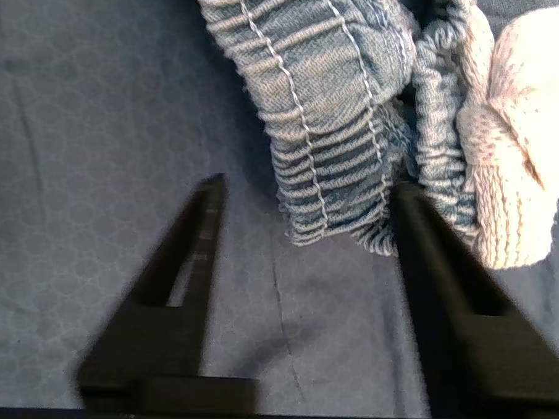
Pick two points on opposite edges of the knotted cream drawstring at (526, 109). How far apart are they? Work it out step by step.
Real span: about 8.2 cm
Edges: (525, 265), (527, 12)
Span in the image = sqrt((527 - 525)^2 + (265 - 12)^2) = 253 px
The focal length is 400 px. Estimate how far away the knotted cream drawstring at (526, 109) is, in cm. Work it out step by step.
Distance = focal length * real span / span in the image = 400 * 8.2 / 253 = 13.0 cm
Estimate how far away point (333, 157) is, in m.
0.130
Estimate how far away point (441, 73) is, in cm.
13.4
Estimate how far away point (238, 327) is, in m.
0.142
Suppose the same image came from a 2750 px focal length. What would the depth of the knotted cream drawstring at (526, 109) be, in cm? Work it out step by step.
Distance = focal length * real span / span in the image = 2750 * 8.2 / 253 = 89.1 cm
